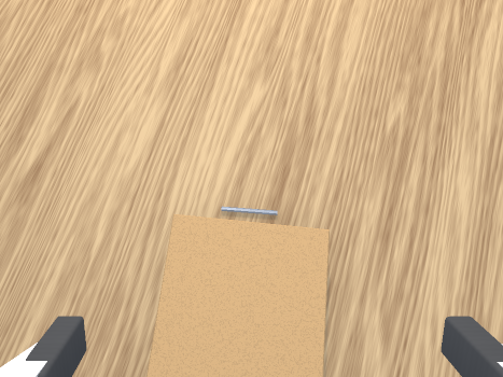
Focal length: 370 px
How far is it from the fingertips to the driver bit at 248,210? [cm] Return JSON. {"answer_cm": 22.0}
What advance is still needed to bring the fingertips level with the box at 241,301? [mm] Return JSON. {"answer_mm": 161}
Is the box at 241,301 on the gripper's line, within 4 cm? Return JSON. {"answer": false}
